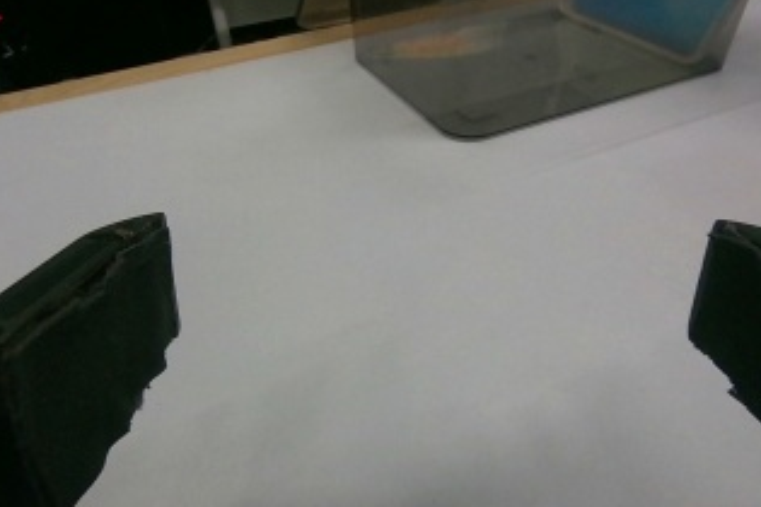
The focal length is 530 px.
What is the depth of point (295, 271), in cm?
22.2
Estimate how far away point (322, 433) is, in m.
0.164
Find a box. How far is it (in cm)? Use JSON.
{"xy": [513, 35], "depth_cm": 26.8}
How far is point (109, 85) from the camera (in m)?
0.441
